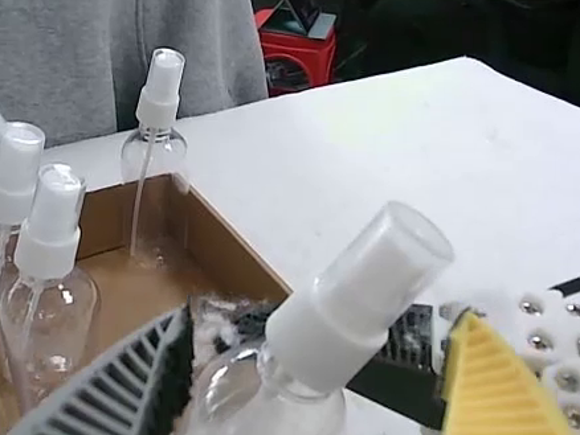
Estimate the true distance between the point at (535, 196) and the point at (392, 39).
Answer:
approx. 113.5 cm
Depth ordering question: the point at (123, 247) in front of the point at (425, 202) relative to the camera?
Answer:
yes
Please report the distance between the lens and the point at (118, 385).
Answer:
approx. 9.6 cm
I want to know how far the point at (425, 202) is from the point at (145, 17).
Answer:
approx. 28.9 cm
Let me know the depth of the point at (145, 17).
Answer:
approx. 51.7 cm
what is distance of the point at (367, 107) to the camera
Answer:
approx. 61.8 cm
